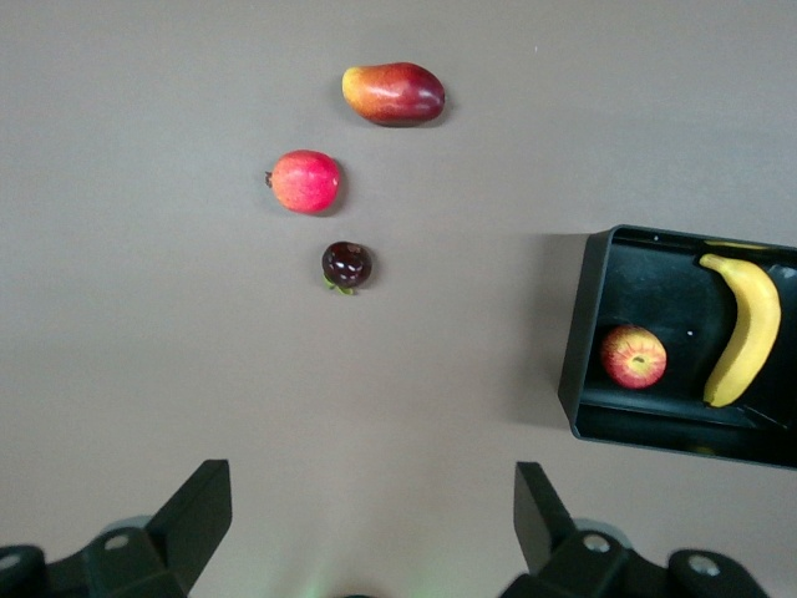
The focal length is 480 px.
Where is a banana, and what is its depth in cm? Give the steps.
Location: (745, 354)
Edges: (738, 259), (743, 390)
Apparent size = sqrt((743 - 738)^2 + (390 - 259)^2) = 131 px
Actual size ≈ 15.9 cm
Depth = focal length * actual size / apparent size = 480 * 15.9 / 131 = 58.3 cm
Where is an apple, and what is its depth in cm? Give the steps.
Location: (631, 351)
Edges: (609, 332), (657, 380)
Apparent size = sqrt((657 - 609)^2 + (380 - 332)^2) = 68 px
Actual size ≈ 7.7 cm
Depth = focal length * actual size / apparent size = 480 * 7.7 / 68 = 54.4 cm
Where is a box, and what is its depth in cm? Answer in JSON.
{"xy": [643, 277], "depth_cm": 60.9}
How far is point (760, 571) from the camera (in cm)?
66.1
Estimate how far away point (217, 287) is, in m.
0.649
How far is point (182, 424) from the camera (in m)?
0.684
